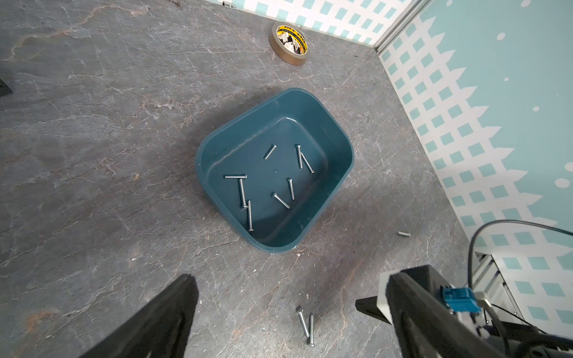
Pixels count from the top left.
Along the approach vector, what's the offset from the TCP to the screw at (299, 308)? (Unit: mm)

108 mm

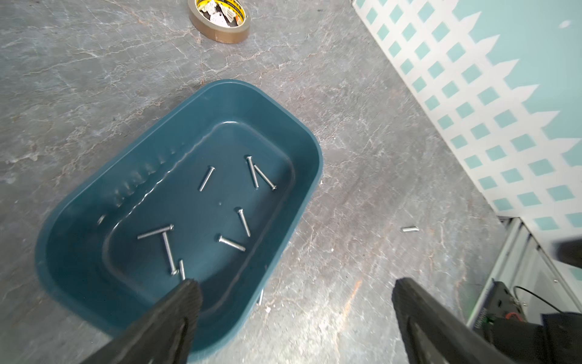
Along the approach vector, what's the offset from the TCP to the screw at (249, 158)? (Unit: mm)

198 mm

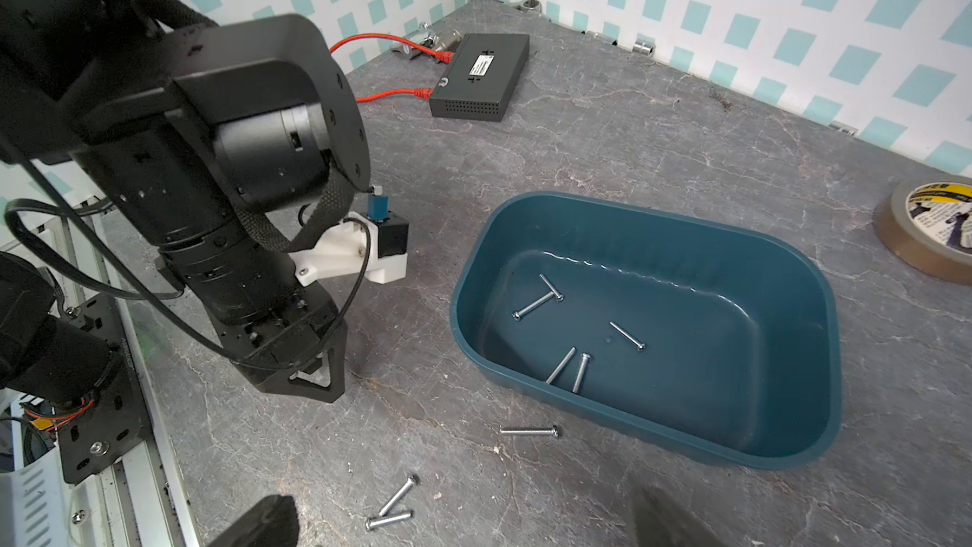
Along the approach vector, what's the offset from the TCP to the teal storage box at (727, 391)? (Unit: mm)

168 mm

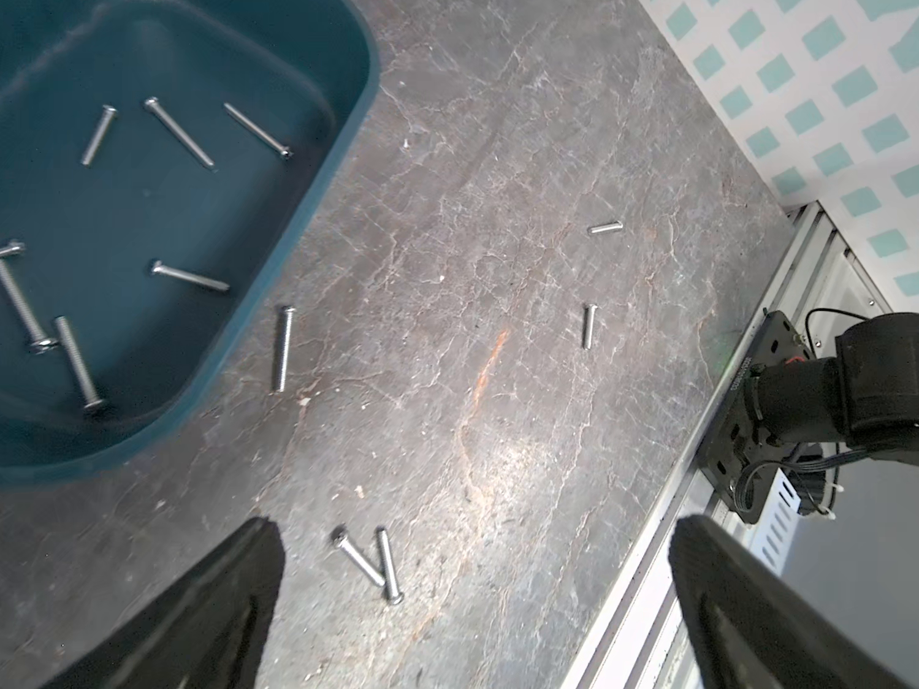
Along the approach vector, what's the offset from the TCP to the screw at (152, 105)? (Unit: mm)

180 mm

